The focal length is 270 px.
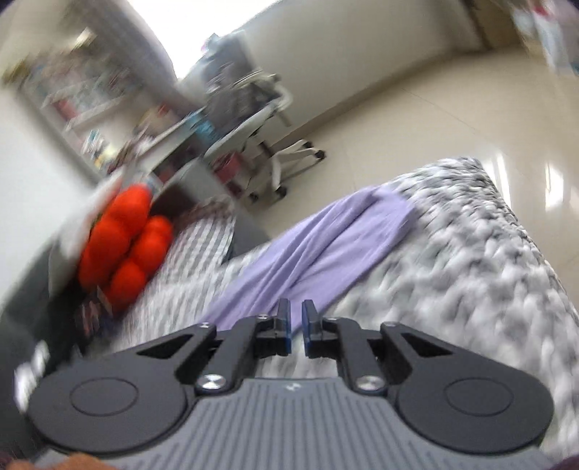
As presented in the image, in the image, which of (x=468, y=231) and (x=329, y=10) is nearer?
(x=468, y=231)

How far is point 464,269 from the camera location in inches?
6.75

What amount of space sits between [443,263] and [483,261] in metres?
0.034

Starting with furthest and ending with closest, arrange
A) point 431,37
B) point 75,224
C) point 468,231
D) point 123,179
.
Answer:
1. point 431,37
2. point 123,179
3. point 75,224
4. point 468,231

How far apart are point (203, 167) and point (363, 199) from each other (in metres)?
0.768

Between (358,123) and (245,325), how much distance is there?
1.799 m

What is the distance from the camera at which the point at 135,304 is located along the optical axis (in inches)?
24.82

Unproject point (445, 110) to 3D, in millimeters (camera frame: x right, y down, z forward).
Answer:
(785, -662, 1090)

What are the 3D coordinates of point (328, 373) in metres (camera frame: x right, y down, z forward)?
(0.027, 0.095, 0.175)

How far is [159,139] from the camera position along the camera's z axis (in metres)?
1.304

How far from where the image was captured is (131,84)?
5.315ft

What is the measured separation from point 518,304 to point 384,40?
2.149 metres

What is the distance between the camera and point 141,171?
1.196 m

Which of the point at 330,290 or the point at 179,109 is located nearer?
the point at 330,290

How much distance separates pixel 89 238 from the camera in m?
0.638

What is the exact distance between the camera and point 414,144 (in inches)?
42.34

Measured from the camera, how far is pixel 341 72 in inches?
68.67

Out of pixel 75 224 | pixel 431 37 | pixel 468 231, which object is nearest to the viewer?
pixel 468 231

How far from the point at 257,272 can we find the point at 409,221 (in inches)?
7.19

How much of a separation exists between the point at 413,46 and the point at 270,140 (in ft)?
4.733

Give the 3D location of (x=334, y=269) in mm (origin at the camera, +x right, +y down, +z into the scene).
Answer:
(40, 27, 249)

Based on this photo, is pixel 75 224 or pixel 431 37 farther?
pixel 431 37

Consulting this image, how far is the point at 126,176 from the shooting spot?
872 mm
